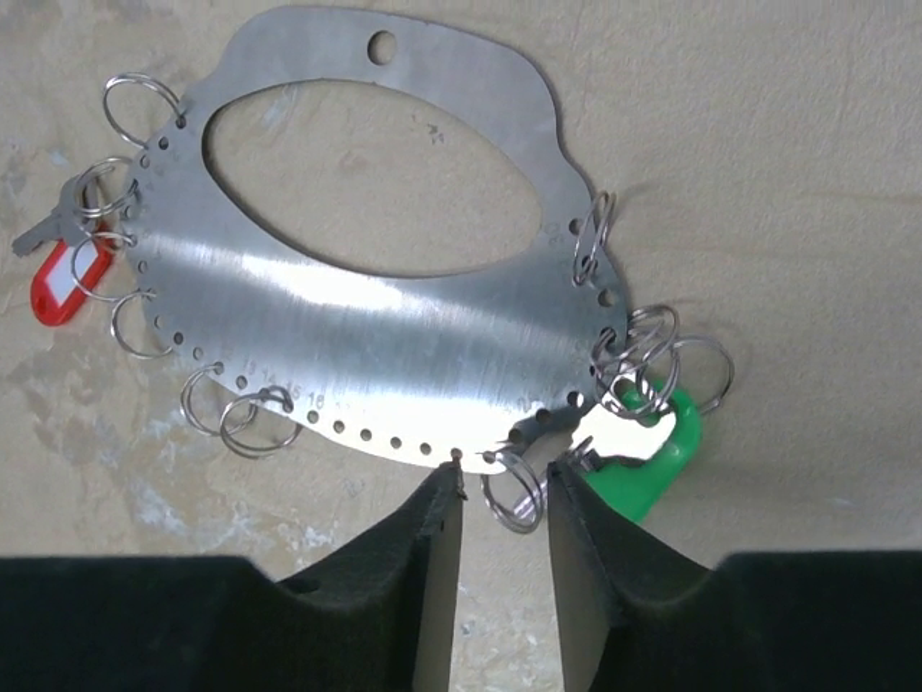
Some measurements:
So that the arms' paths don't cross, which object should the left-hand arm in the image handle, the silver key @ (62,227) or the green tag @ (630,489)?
The silver key
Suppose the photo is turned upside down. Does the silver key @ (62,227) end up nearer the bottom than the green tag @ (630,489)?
Yes
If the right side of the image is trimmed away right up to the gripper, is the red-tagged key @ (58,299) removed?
No
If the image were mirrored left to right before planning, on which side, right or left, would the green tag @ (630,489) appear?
Left
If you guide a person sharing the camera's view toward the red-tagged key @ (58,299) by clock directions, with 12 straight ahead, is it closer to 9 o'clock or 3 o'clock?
9 o'clock
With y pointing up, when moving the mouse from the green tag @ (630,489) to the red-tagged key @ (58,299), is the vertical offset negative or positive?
Positive
